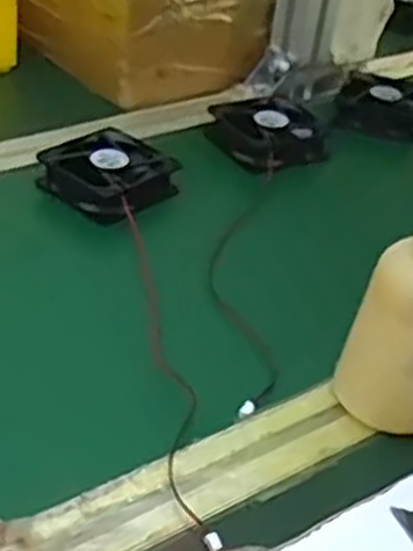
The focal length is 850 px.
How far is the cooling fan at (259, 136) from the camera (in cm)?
70.8
